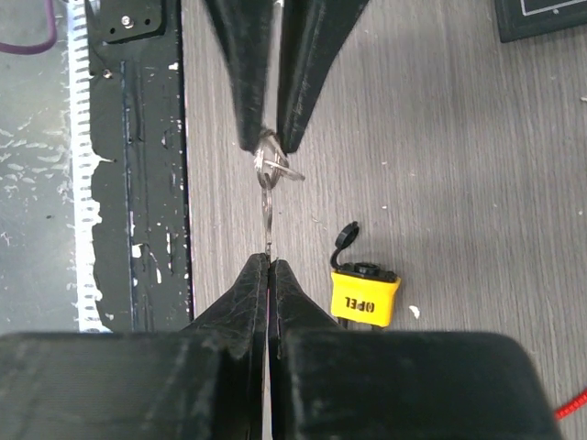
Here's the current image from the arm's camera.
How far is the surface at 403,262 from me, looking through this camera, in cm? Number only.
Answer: 31.0
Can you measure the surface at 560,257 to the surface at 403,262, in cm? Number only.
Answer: 10.6
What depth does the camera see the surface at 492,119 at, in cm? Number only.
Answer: 29.5
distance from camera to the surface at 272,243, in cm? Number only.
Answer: 33.8
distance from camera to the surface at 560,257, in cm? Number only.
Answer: 28.2
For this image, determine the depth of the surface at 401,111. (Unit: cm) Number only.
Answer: 31.2
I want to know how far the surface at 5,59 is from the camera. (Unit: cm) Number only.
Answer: 42.0
